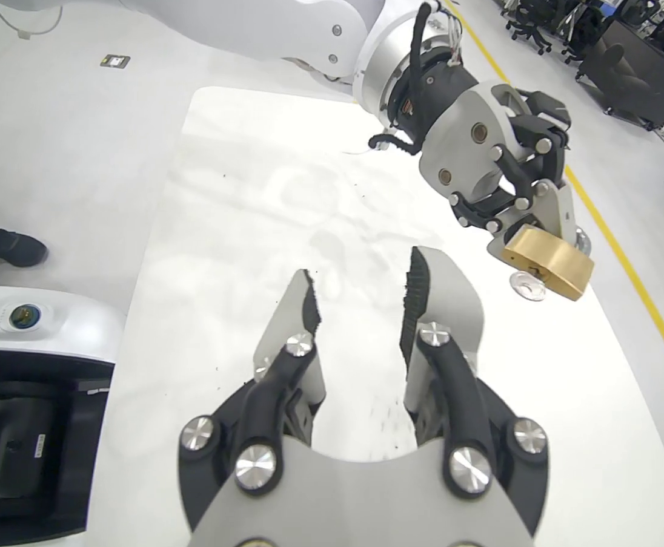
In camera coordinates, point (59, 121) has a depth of 137cm.
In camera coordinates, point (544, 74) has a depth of 285cm.
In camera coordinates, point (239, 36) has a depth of 19cm.
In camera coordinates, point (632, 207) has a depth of 183cm.
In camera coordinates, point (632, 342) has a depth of 123cm.
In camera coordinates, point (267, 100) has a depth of 49cm.
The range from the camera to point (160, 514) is 22cm.
